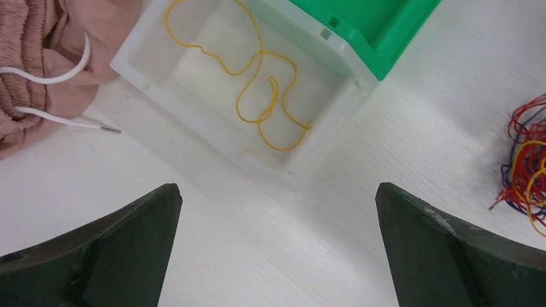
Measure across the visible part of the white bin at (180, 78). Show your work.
Physical size ~ 17.9 cm
Edges: (152, 1), (334, 134)
Apparent size = sqrt((334 - 152)**2 + (134 - 1)**2) = 225 px
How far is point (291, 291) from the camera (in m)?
0.341
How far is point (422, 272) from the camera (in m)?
0.101
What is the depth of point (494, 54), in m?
0.309
